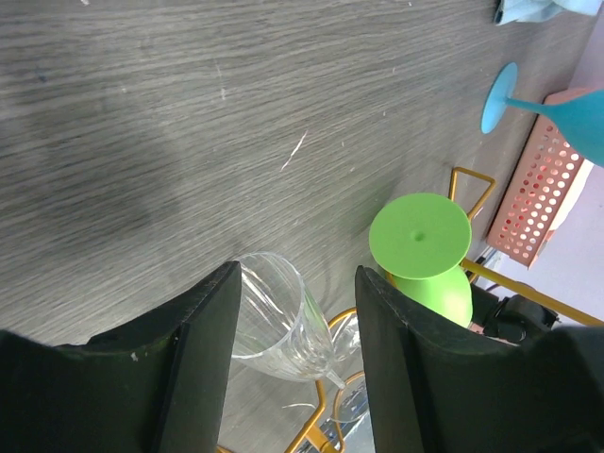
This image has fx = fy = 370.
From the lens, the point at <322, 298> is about 29.8 centimeters away.
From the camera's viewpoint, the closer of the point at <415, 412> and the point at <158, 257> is the point at <415, 412>.
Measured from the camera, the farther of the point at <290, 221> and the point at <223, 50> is the point at <290, 221>.
